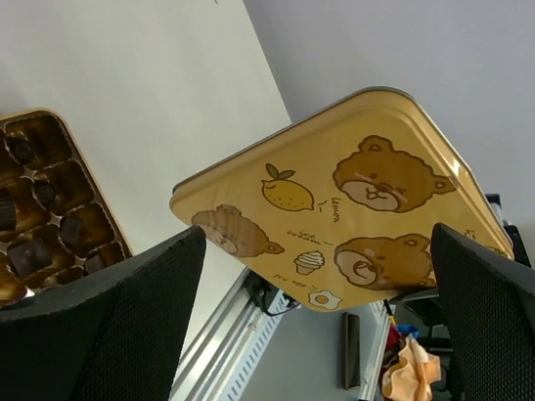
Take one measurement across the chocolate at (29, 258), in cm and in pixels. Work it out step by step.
Real size ≈ 2.4 cm
Edge pixels: (22, 244), (35, 270)
Apparent size = sqrt((35 - 22)^2 + (270 - 244)^2) = 29 px
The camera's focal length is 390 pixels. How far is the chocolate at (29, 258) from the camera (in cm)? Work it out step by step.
Distance from the camera = focal length * real size / apparent size = 390 * 2.4 / 29 = 32.3 cm
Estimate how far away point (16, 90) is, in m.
0.36
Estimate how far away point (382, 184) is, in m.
0.21
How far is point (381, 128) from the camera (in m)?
0.18
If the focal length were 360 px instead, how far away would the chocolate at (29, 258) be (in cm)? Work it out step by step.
Distance from the camera = focal length * real size / apparent size = 360 * 2.4 / 29 = 29.8 cm
